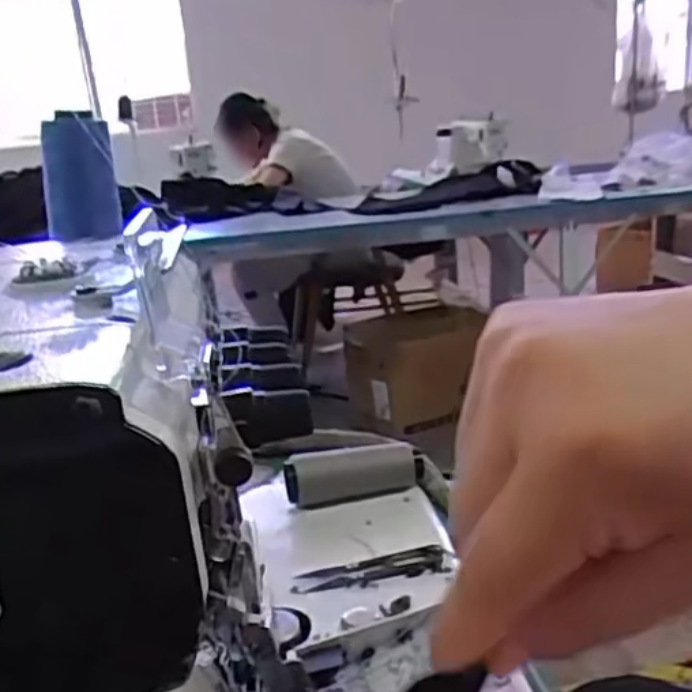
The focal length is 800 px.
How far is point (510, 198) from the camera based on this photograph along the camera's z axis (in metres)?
2.678

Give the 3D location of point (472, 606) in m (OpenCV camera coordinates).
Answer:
(0.029, 0.060, 0.180)

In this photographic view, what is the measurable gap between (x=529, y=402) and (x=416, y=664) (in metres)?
0.271

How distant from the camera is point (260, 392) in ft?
0.957

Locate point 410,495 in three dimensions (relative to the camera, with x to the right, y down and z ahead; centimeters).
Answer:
(5.3, 12.1, 64.1)

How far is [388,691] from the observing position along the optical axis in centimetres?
38.5

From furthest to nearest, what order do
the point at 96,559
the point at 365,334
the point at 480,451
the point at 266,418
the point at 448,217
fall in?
1. the point at 365,334
2. the point at 448,217
3. the point at 266,418
4. the point at 96,559
5. the point at 480,451

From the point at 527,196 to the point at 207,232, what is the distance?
1.063 metres

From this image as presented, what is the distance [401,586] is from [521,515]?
0.371 meters

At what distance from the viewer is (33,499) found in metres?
0.197

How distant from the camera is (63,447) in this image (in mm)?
195

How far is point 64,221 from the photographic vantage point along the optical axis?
59.5 cm

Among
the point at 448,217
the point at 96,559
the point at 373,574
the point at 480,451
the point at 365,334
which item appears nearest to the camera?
the point at 480,451

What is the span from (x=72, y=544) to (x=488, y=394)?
0.110 m

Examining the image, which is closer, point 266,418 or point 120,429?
point 120,429

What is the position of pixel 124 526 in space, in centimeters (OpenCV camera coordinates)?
(-5.6, 4.6, 20.2)

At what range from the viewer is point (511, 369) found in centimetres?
17.6

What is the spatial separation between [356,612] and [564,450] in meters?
0.372

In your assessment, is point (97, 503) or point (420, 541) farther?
point (420, 541)

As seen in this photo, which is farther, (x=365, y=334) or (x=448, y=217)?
(x=365, y=334)

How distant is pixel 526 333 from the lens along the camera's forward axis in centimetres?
18.4

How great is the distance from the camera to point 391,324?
297.9 cm

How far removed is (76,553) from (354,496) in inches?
17.66
